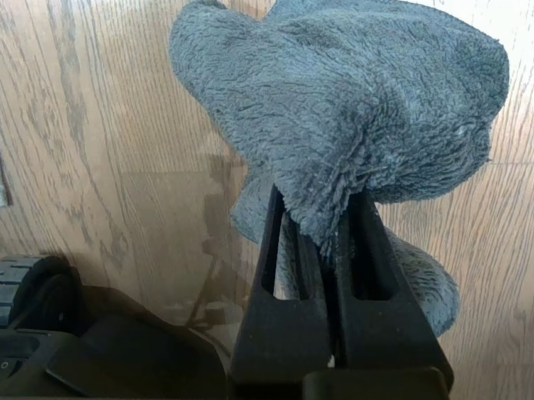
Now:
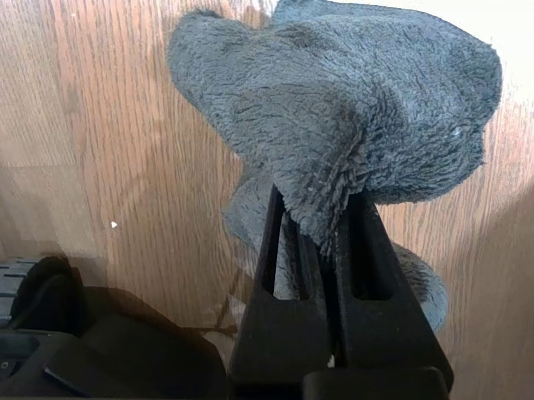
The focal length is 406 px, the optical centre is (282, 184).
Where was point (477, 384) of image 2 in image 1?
out of view
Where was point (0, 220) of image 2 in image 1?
[137, 226]
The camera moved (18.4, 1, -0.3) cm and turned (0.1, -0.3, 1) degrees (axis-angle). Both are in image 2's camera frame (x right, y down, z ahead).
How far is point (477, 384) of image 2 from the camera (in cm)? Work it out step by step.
Same point in image 1: out of view, so can't triangulate
Depth by eye ≈ 59.7 cm
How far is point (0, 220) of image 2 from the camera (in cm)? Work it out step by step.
Same point in image 1: (137, 226)
Lens distortion: small
Without the rotation = (137, 226) rotated by (-0.1, 0.3, -1) degrees = (140, 229)
Disparity in x = 140 − 0 = 140 px
Pixels from centre = 140 − 282 = -142 px
Depth = (focal length × move right − pixels from centre × move ahead) ÷ disparity = (406 × 18.4 − (-142) × (-0.3)) ÷ 140 = (7470.4 − 42.6) ÷ 140 = 7427.8 ÷ 140 = 53.1 cm
